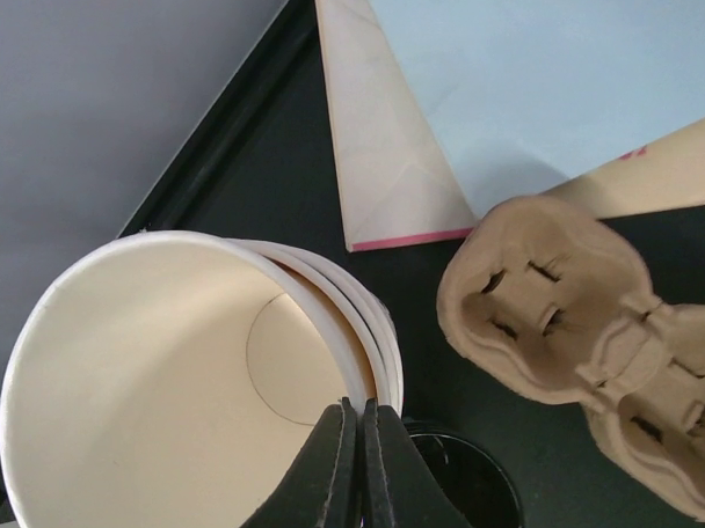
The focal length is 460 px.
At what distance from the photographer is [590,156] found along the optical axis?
0.973 feet

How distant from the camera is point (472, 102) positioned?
30.6 centimetres

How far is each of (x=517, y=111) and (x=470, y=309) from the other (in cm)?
13.8

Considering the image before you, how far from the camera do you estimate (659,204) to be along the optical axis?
31.5cm

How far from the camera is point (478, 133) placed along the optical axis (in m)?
0.303

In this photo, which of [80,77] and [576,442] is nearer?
[80,77]

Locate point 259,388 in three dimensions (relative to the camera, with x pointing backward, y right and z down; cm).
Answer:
(-18.0, -3.7, 5.0)

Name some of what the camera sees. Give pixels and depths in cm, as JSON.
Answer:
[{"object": "black cup", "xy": [472, 505], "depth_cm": 25.4}, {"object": "nested cream paper cups", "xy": [159, 395], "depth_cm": 14.9}, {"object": "pulp carrier", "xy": [565, 324], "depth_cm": 28.0}]

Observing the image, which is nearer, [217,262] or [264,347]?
[217,262]

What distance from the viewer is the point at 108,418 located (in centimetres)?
13.4

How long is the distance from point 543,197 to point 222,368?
0.196 m

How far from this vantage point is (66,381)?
0.404 ft

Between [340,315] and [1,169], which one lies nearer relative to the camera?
[340,315]

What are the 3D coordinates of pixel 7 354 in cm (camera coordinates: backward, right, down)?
(-34.6, -26.4, 7.0)

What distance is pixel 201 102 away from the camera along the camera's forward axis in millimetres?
372

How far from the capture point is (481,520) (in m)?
0.238

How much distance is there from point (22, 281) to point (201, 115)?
183 mm

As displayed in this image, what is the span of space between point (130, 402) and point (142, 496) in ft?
0.090
